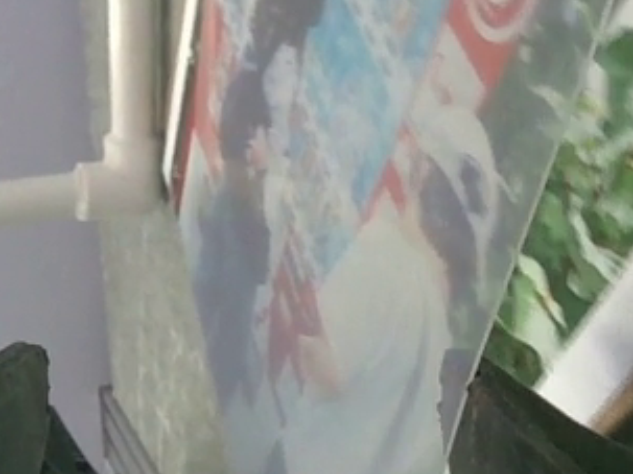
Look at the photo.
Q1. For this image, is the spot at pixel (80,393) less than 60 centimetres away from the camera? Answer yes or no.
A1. no

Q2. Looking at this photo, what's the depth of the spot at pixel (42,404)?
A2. 14.3 centimetres

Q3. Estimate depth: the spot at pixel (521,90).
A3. 17.3 centimetres

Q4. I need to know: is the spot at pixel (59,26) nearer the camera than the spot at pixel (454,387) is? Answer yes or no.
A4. no

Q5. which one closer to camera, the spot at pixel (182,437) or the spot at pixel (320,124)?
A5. the spot at pixel (320,124)

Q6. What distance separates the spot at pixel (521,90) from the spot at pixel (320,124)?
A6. 10.6 centimetres

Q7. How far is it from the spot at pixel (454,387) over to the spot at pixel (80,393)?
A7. 66.2 centimetres

